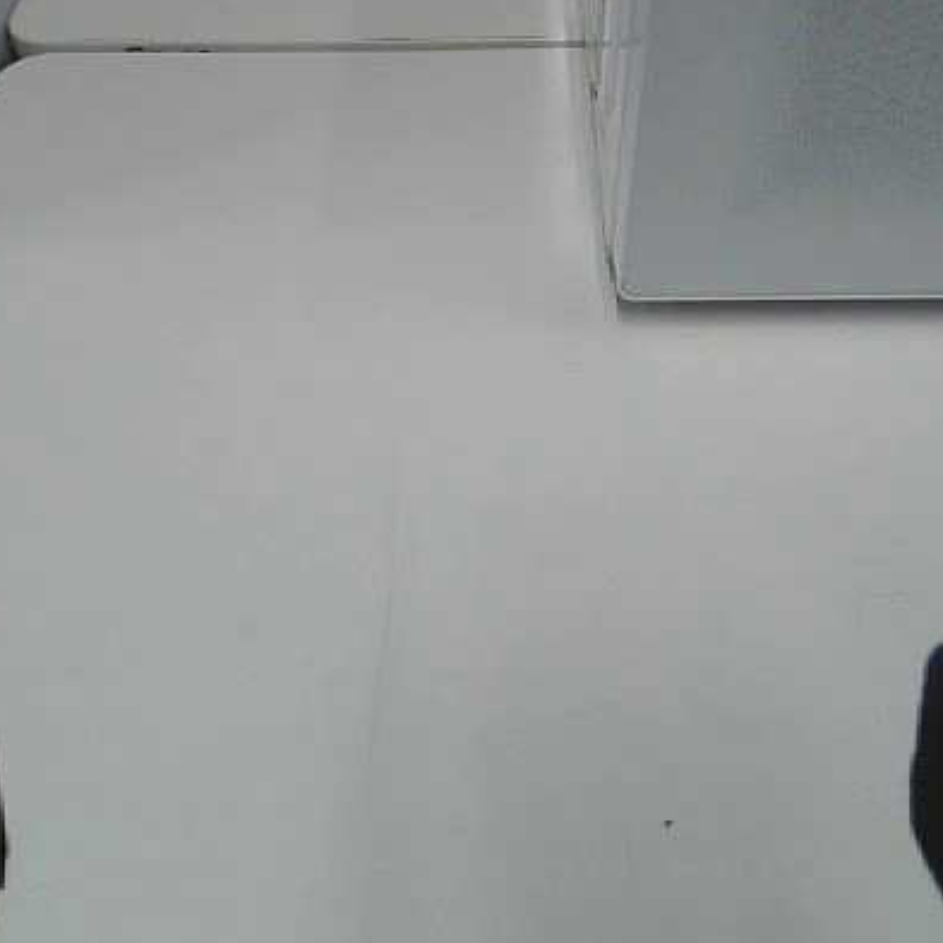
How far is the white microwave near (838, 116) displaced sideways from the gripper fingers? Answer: 15.0 centimetres right.
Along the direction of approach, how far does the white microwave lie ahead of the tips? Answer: Approximately 37.2 centimetres.
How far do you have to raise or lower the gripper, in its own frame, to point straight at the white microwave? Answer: 3.4 centimetres up.
